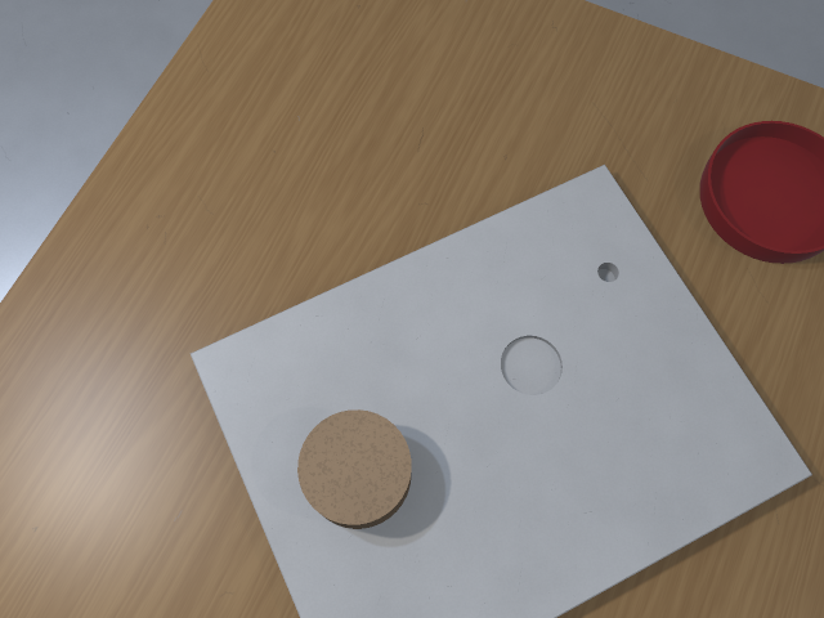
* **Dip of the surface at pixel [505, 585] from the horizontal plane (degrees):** 0°
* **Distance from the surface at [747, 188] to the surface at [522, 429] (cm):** 16.0 cm
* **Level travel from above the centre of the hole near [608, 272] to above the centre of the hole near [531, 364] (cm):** 5.5 cm
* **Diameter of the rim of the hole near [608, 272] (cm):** 0.9 cm
